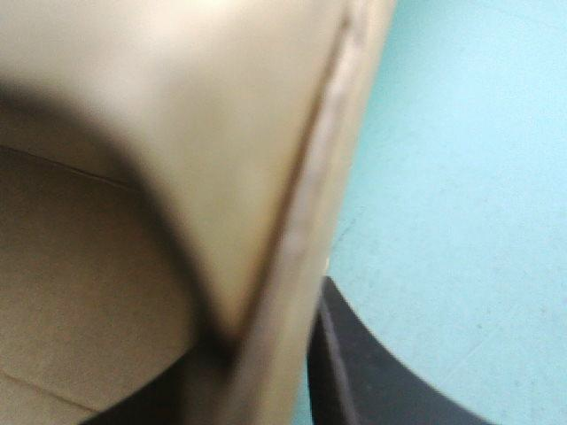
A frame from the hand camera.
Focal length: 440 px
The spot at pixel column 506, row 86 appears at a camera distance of 30.7 cm.
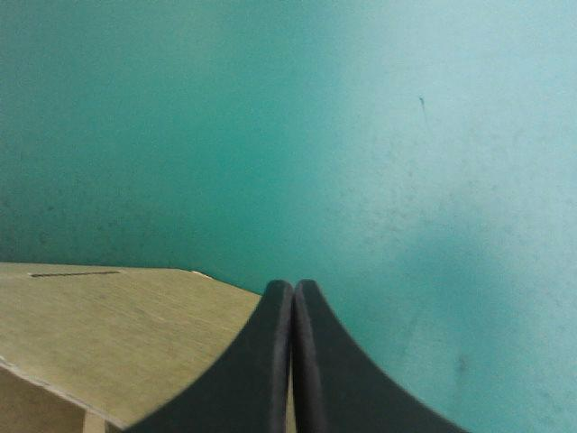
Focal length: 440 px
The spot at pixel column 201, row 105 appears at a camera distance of 31.6 cm.
